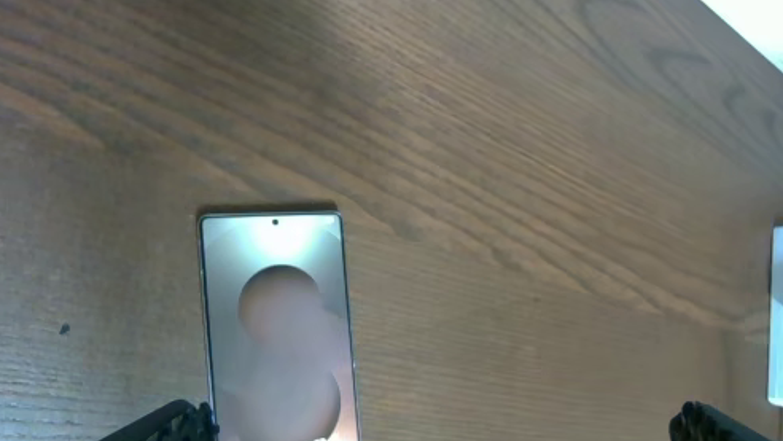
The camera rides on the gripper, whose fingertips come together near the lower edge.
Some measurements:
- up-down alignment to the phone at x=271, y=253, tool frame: Down by 0.053 m
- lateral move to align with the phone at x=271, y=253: Left by 0.093 m
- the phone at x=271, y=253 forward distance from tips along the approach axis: 0.178 m
